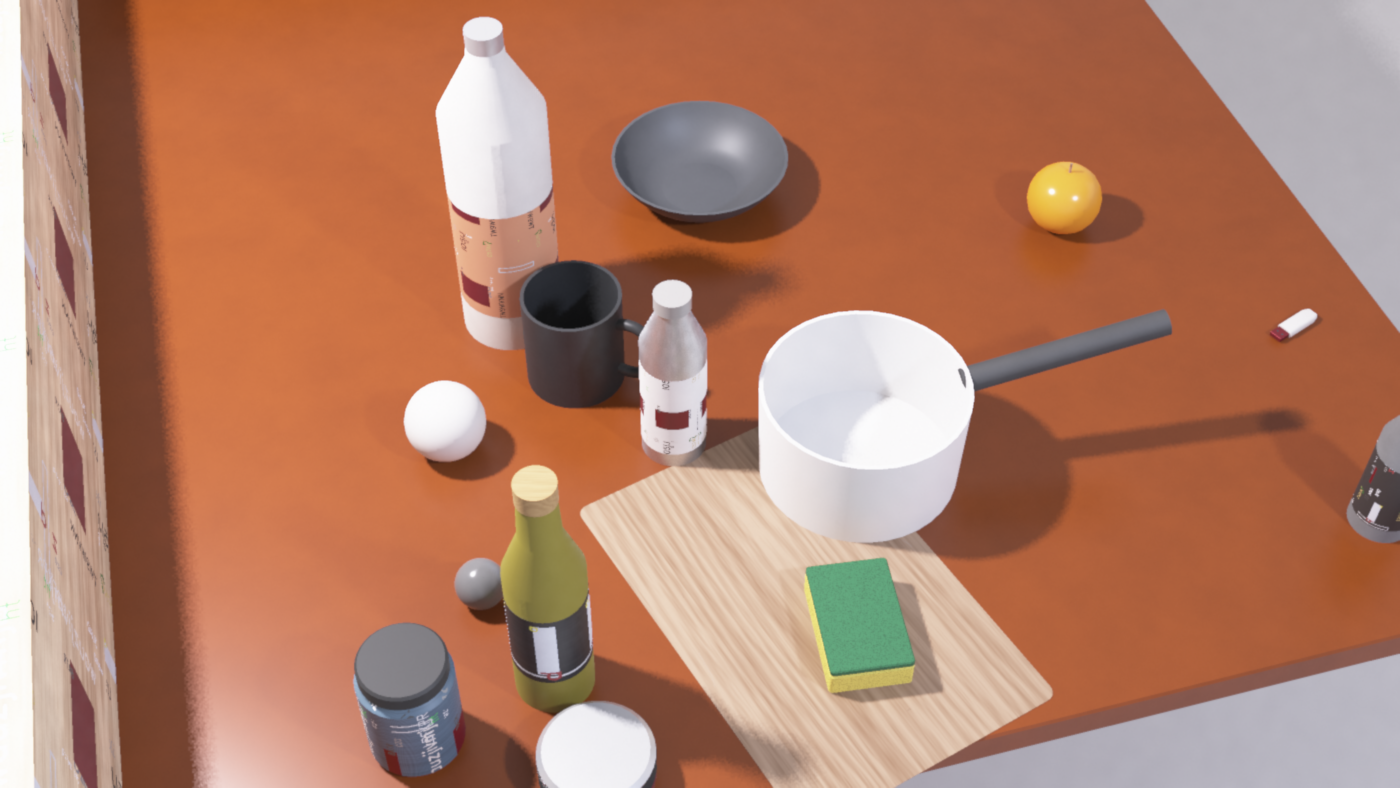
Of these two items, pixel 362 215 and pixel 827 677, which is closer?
pixel 827 677

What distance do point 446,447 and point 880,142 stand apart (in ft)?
1.91

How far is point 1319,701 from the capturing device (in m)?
2.31

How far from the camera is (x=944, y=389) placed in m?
1.43

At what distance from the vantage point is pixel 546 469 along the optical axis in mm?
1134

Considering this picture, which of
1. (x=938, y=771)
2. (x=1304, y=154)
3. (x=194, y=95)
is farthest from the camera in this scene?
(x=1304, y=154)

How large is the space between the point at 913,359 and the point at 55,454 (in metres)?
0.68

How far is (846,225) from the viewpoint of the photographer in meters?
1.64

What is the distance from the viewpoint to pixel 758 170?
1.67m

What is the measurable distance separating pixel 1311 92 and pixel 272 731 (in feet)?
8.32

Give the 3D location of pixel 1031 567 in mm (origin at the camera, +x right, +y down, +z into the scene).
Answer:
(263, 138, 1368)

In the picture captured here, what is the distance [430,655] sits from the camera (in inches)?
46.82

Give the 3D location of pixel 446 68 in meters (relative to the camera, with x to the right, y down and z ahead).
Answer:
(-0.264, -0.339, 1.800)

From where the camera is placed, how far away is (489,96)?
1.34 m

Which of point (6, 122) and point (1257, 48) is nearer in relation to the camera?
point (6, 122)

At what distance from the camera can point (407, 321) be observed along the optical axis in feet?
5.09

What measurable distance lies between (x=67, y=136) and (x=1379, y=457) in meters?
1.18
